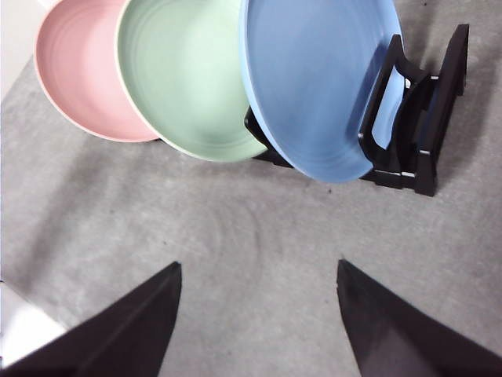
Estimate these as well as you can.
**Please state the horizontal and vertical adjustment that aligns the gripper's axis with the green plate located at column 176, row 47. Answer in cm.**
8.3 centimetres left, 7.4 centimetres up

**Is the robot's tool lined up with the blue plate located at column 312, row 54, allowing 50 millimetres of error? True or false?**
false

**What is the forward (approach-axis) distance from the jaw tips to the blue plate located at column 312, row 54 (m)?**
0.212 metres

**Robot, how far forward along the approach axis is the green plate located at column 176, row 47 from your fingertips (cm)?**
29.1 centimetres

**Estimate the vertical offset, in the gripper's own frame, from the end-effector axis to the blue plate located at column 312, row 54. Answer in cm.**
6.8 centimetres up

